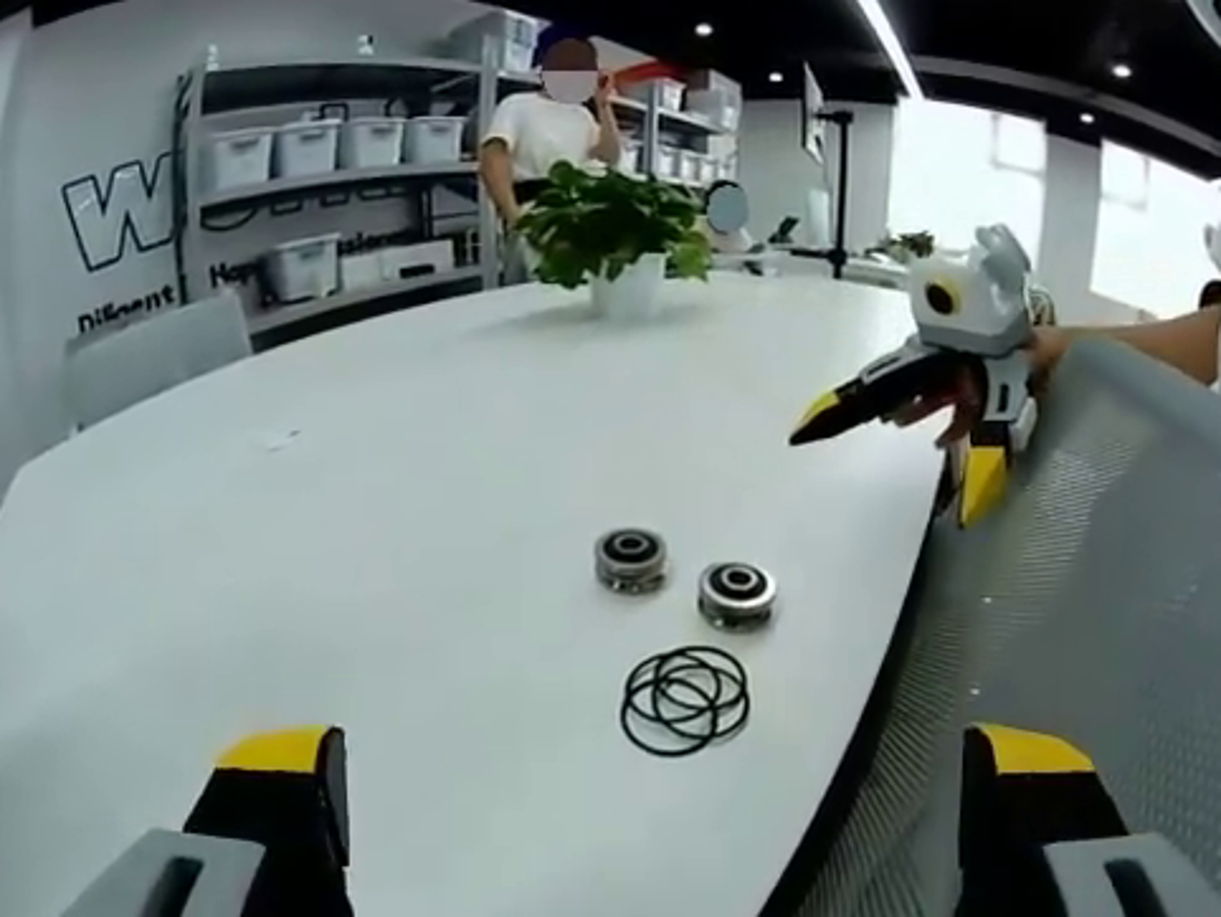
Q1. Before I do anything, I need to know how wide one of the wheels is. (in centimetres)
A1. 3.8 cm

Q2. What depth would a depth sensor at the camera report for the person? (in centimetres)
A2. 153.2 cm

